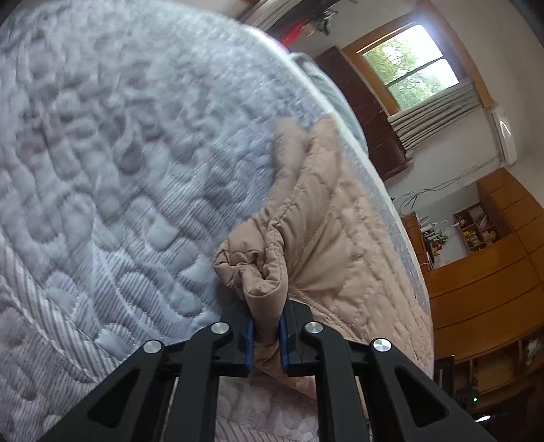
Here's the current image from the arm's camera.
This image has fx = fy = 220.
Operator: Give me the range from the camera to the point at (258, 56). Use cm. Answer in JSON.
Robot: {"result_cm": 34.5}
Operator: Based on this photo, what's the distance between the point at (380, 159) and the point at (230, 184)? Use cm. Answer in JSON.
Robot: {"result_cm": 285.8}
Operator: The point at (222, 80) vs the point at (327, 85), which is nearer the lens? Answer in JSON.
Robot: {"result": "point at (222, 80)"}
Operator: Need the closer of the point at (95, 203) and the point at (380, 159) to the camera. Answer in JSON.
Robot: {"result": "point at (95, 203)"}
